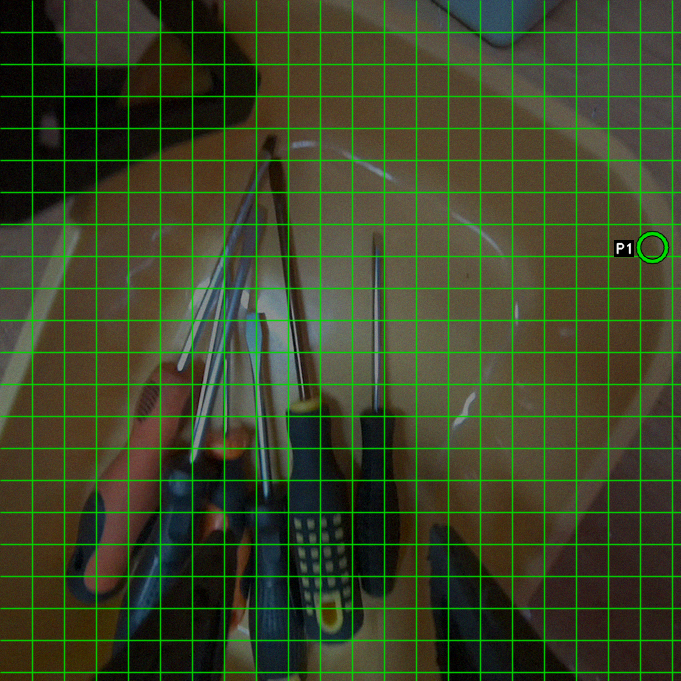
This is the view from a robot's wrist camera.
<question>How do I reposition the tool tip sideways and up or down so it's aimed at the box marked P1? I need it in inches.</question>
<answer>3.2 inches right and 2.5 inches up</answer>
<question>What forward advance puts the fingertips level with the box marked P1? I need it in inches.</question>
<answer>Around 1.4 inches</answer>
